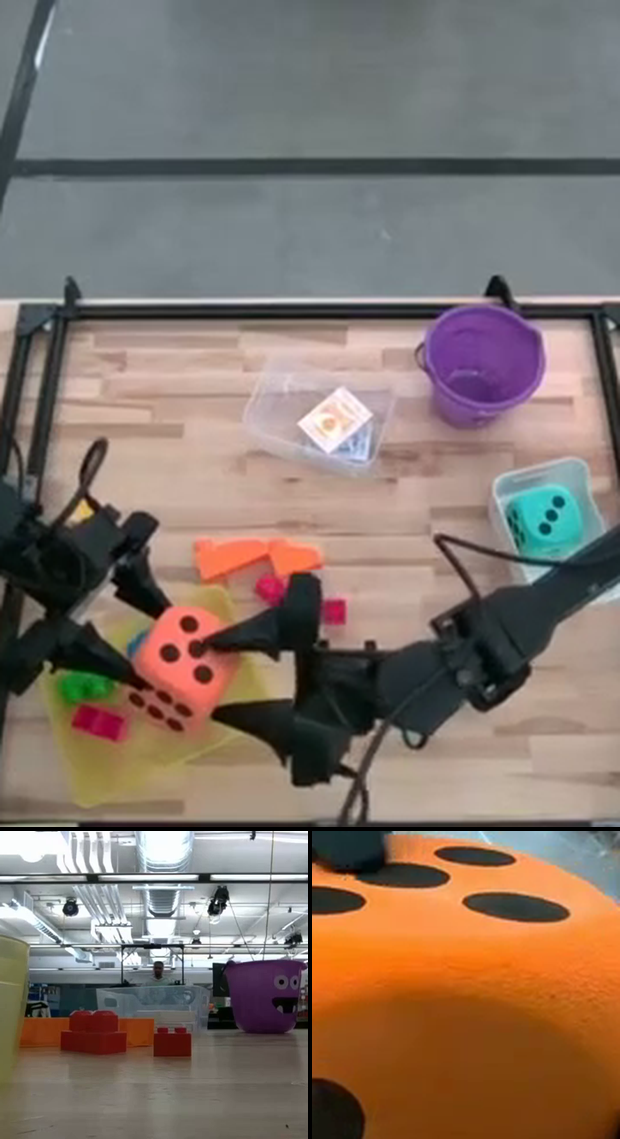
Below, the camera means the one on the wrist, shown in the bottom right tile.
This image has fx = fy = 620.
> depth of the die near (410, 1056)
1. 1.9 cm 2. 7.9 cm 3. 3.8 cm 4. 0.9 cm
2. 7.9 cm
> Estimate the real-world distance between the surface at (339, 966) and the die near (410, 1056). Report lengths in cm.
1.5 cm
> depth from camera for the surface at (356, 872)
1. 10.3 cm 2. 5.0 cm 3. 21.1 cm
1. 10.3 cm
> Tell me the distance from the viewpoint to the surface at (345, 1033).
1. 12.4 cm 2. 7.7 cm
2. 7.7 cm
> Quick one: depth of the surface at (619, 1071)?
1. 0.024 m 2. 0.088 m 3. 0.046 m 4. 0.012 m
2. 0.088 m
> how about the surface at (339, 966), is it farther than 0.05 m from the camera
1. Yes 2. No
1. Yes
